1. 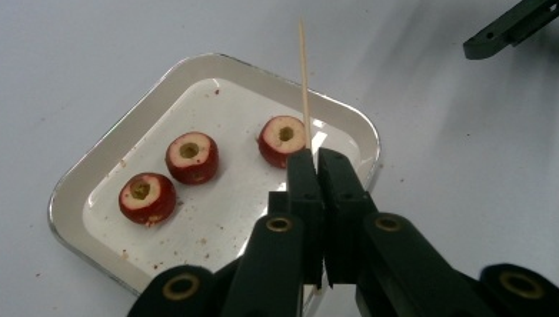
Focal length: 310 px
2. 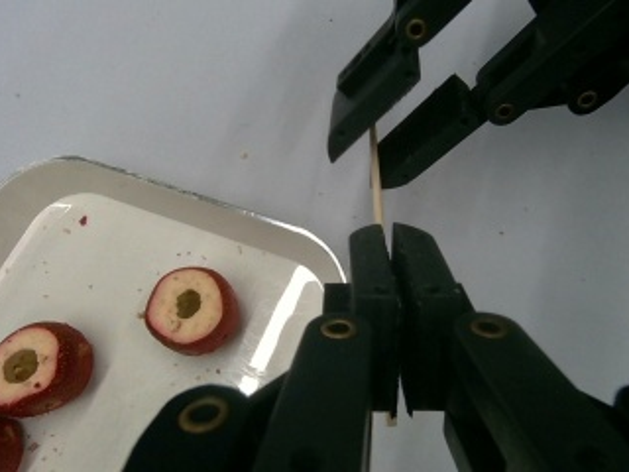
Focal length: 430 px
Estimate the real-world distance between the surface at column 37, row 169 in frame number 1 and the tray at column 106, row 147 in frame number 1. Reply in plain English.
About 2.1 inches.
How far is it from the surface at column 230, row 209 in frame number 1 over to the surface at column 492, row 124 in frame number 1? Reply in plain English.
7.2 inches or so.
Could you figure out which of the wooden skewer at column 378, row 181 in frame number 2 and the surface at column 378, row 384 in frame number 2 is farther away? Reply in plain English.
The farther one is the wooden skewer at column 378, row 181 in frame number 2.
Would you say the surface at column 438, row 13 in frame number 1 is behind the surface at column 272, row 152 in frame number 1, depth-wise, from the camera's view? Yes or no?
Yes
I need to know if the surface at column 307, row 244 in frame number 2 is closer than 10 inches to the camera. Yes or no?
Yes
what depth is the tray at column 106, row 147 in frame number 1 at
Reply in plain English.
It's about 7.4 inches away.
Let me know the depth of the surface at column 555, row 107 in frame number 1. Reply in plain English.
I'd say 8.5 inches.
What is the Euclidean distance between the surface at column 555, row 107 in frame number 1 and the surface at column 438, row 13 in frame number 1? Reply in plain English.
About 4.7 inches.
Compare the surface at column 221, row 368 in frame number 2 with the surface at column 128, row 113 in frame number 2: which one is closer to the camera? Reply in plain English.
The surface at column 221, row 368 in frame number 2, I think.
